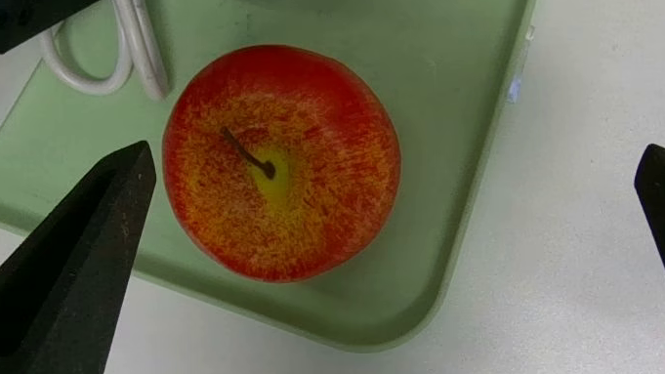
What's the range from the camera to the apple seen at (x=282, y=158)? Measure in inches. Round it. The camera is 8 inches from the apple seen at (x=282, y=158).
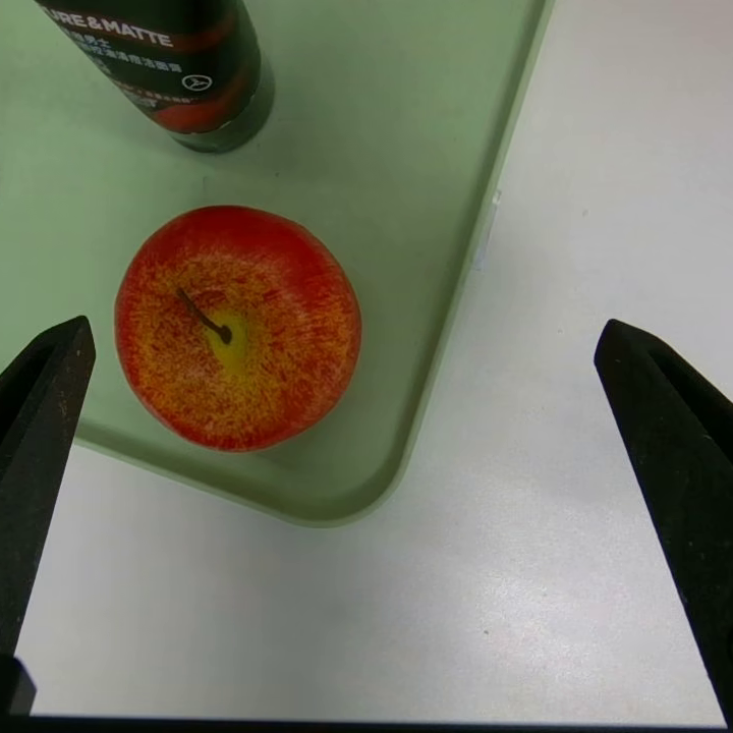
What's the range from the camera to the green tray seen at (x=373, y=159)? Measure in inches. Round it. The camera is 10 inches from the green tray seen at (x=373, y=159).
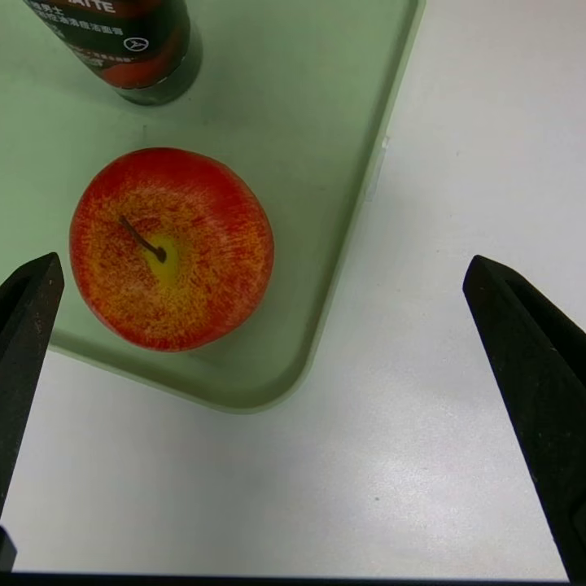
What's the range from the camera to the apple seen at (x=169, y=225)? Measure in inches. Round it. The camera is 7 inches from the apple seen at (x=169, y=225).
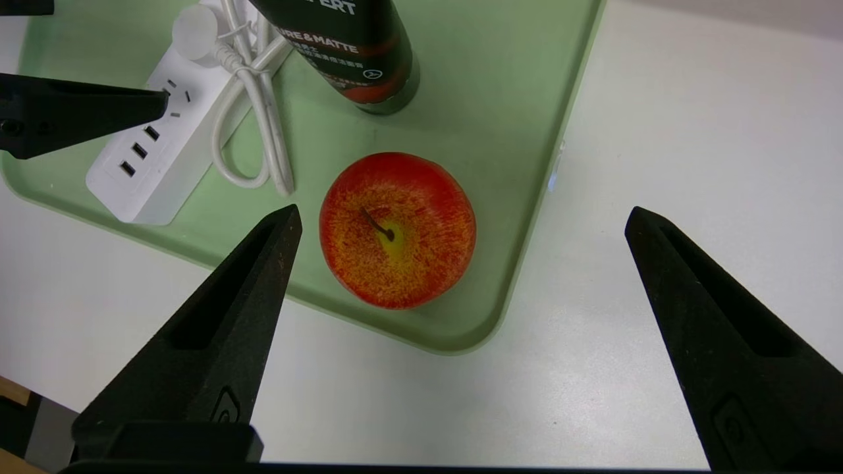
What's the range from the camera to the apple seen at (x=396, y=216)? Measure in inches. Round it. The camera is 8 inches from the apple seen at (x=396, y=216).
